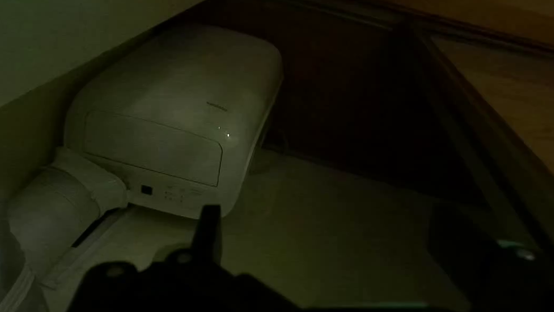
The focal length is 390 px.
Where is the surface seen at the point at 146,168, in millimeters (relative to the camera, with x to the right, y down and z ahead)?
(-286, 27, 834)

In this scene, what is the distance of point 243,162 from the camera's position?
0.843 m

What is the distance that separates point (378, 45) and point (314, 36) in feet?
0.578

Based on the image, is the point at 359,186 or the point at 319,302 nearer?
the point at 319,302

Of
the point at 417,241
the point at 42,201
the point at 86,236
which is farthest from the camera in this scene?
the point at 417,241

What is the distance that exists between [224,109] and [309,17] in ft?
1.424

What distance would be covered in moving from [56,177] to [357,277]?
2.288ft

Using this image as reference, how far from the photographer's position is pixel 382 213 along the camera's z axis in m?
1.121

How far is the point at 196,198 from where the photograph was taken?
2.819ft

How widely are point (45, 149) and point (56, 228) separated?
18.0 centimetres

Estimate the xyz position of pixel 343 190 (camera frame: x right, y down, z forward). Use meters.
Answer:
(0.199, 0.104, 1.171)

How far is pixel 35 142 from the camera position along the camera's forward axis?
75.5 centimetres

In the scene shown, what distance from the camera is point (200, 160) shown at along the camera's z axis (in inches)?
32.05

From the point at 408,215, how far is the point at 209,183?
61.2cm

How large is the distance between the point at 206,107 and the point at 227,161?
0.398 ft

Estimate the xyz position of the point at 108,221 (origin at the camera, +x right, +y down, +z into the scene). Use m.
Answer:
(-0.407, 0.157, 0.911)

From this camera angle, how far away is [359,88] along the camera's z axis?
1154 mm

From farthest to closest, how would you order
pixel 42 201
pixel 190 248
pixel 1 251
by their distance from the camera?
pixel 42 201, pixel 1 251, pixel 190 248

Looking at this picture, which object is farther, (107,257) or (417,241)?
(417,241)

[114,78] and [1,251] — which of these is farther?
[114,78]

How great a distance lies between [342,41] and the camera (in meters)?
1.102

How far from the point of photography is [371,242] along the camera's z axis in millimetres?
1015

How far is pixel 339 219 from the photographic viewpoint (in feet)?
3.484
